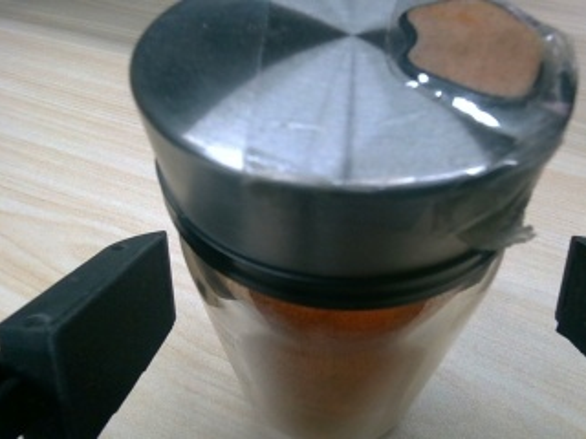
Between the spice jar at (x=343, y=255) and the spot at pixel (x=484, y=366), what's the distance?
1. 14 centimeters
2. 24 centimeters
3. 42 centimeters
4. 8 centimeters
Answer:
1
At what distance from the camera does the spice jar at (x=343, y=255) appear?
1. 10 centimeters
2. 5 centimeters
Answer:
2
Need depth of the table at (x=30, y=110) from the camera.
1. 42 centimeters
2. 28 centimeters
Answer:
2
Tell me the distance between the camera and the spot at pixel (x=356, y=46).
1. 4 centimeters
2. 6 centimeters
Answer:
2
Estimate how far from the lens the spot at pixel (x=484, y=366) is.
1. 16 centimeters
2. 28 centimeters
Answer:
1
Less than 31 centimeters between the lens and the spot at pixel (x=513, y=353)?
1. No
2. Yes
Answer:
2
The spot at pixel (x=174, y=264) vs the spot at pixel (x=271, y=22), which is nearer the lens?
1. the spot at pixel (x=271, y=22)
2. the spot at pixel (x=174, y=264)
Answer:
1
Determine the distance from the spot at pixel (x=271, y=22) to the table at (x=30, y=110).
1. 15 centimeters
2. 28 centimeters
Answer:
2
